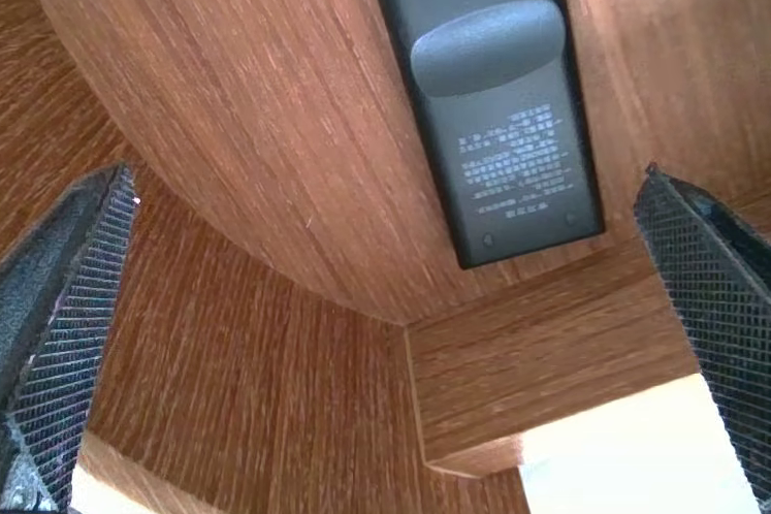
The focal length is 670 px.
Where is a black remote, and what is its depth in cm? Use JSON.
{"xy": [485, 66], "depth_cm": 19.3}
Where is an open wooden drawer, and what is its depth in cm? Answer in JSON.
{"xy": [237, 13], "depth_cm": 20.0}
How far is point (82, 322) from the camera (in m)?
0.09
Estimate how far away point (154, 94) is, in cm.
21.6
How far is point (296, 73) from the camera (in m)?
0.21
